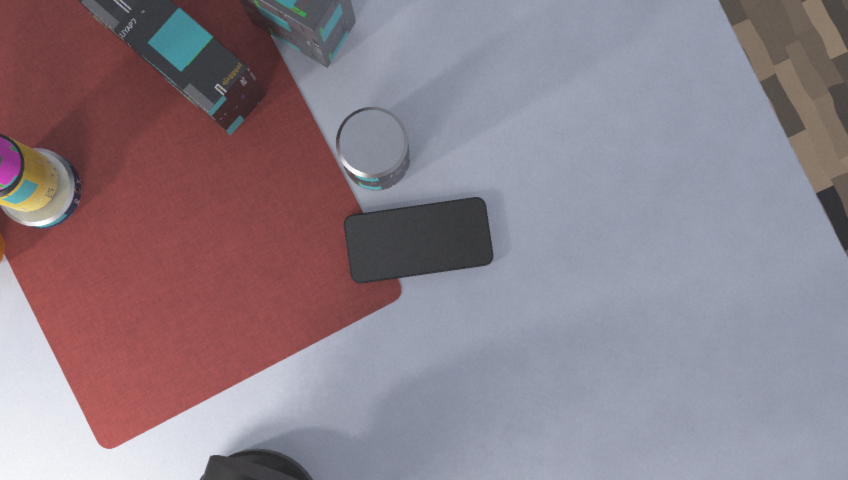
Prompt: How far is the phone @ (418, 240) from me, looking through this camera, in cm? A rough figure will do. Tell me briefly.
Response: Approximately 139 cm.

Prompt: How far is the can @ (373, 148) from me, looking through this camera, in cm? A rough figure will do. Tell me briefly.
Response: Approximately 130 cm.

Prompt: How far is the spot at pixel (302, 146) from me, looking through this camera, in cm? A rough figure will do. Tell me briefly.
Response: Approximately 141 cm.

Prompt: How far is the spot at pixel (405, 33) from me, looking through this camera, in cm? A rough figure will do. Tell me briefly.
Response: Approximately 142 cm.

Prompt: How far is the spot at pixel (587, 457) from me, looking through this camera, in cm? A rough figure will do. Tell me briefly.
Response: Approximately 138 cm.

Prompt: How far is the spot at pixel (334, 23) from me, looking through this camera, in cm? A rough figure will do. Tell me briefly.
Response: Approximately 132 cm.

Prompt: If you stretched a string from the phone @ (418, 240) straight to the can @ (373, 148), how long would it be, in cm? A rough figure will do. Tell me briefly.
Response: They're about 14 cm apart.

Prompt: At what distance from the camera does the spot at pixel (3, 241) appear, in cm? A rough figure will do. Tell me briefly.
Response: Estimated at 138 cm.

